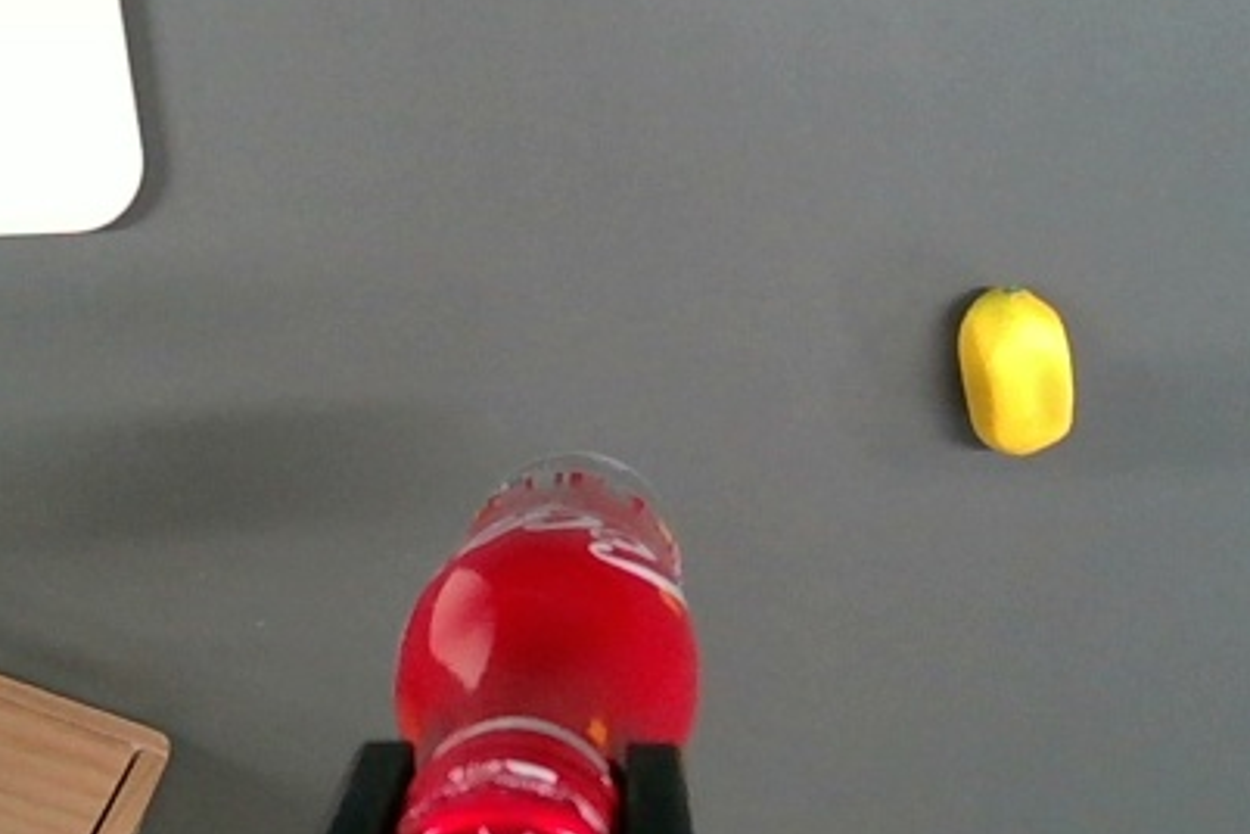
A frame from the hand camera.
Which direction, left or right, is a sideways-moving arm going if it passes over the bottle located at <545, 655> before the yellow lemon?
right
With only the camera's flash as light, would the bottle located at <545, 655> receive less flash light than the yellow lemon?
no
Suppose a toy car drives from the yellow lemon straight to the photo's right side. Does it have to cross the middle of the photo?
no
